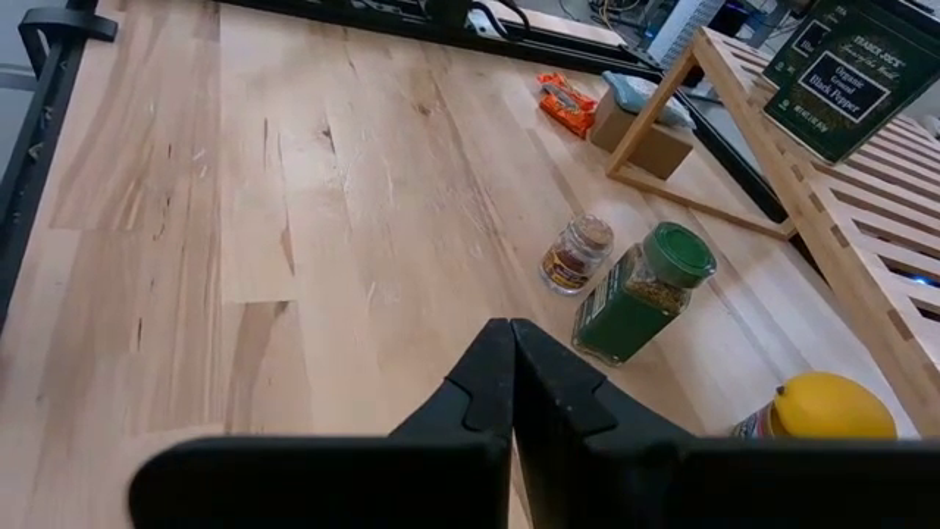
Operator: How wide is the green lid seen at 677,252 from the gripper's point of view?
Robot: Approximately 4.1 cm
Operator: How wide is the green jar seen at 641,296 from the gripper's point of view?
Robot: Approximately 4.9 cm
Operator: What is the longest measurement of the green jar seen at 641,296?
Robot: Approximately 10.8 cm
